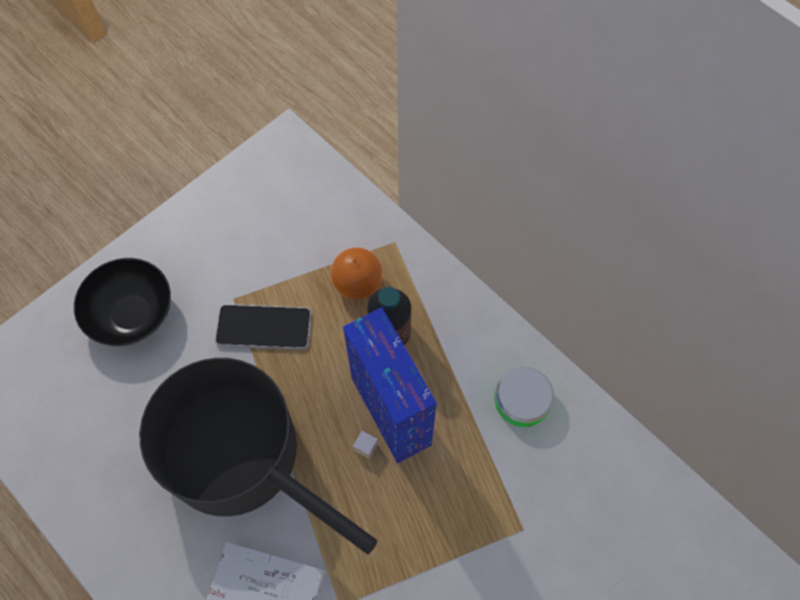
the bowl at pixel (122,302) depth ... 1.3 m.
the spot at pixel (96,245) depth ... 2.2 m.
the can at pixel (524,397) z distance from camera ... 1.2 m.
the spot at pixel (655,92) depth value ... 1.2 m.
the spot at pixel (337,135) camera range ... 2.3 m.
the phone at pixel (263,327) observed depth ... 1.3 m.
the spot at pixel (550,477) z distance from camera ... 1.2 m.
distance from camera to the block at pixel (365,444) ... 1.2 m.
